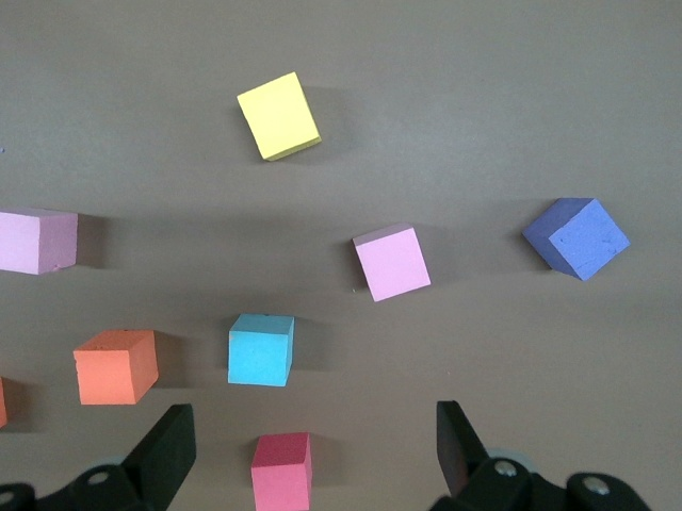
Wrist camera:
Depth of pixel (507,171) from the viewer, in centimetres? 45.1 centimetres.
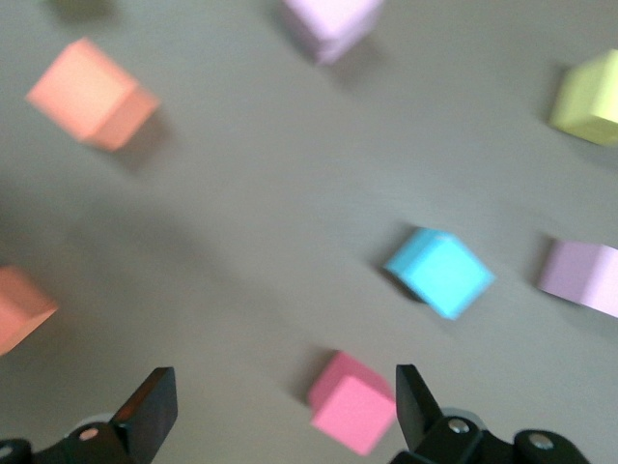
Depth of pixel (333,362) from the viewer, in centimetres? 39.4 centimetres.
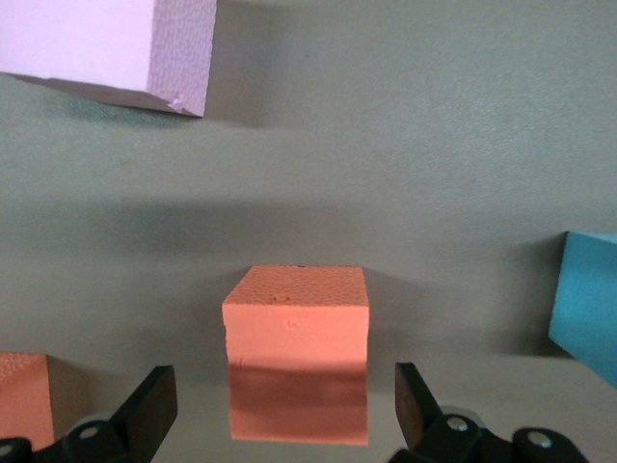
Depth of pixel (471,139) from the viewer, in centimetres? 18.8 centimetres.
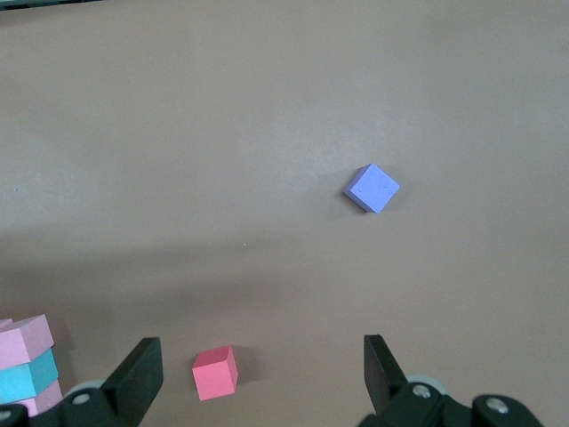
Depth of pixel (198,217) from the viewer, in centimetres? 61.5 centimetres.
